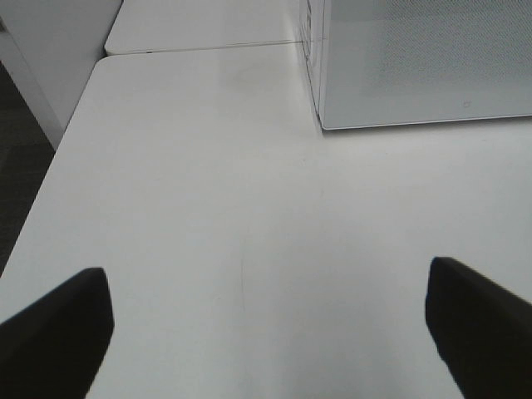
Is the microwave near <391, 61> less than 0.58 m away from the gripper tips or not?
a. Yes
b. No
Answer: a
